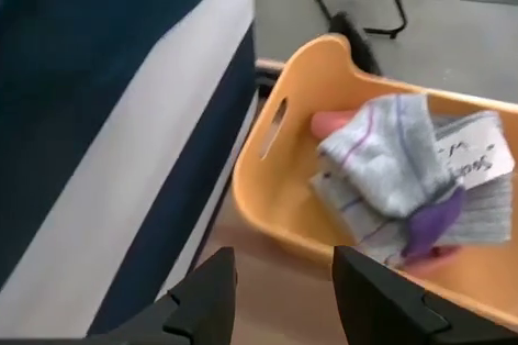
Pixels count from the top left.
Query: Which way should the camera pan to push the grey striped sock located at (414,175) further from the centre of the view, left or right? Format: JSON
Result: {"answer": "left"}
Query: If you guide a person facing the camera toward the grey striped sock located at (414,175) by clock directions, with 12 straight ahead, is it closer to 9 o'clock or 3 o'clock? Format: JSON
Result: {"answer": "9 o'clock"}
